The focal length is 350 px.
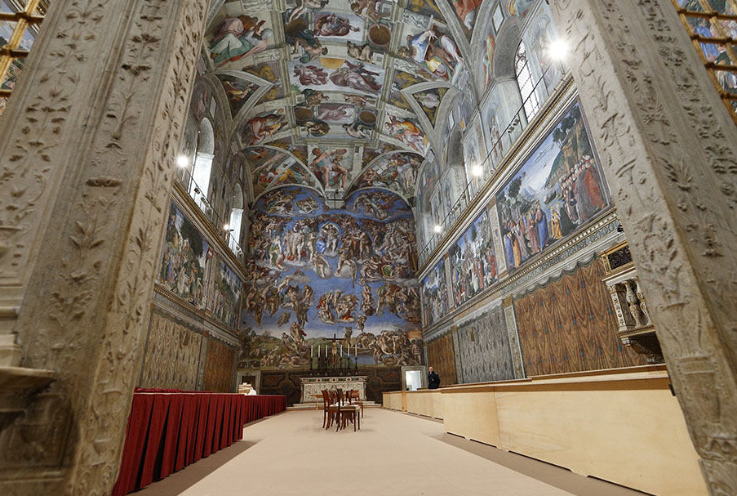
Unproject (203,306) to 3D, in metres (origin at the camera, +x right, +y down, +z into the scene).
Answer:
(-6.27, 2.24, 13.24)

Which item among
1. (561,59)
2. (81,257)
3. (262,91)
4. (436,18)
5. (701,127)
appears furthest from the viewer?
(262,91)

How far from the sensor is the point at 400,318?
62.7ft

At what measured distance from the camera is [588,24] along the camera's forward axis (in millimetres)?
2505

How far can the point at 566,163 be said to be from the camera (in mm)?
7585

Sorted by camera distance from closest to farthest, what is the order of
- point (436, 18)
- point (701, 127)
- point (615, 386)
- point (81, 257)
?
point (81, 257) → point (701, 127) → point (615, 386) → point (436, 18)

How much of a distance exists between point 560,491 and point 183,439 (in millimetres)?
3750

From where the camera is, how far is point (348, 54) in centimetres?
1480

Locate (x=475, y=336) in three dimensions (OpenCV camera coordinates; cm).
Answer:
(371, 307, 1221)

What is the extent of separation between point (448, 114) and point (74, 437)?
52.0 feet

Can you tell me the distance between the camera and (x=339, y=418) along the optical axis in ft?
24.3

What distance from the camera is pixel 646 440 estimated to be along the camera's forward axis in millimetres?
2599

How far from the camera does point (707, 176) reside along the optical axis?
1987 mm

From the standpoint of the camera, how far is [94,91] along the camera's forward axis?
1856 mm

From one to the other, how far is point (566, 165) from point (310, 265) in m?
14.8

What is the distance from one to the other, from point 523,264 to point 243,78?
520 inches

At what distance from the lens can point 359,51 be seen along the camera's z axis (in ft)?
47.7

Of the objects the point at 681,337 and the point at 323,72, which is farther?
the point at 323,72

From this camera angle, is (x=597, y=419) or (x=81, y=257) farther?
(x=597, y=419)

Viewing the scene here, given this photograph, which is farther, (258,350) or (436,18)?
(258,350)

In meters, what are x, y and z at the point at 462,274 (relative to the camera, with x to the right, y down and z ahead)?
(3.61, 1.05, 13.55)

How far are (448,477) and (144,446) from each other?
9.19 ft

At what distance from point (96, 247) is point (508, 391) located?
446 centimetres
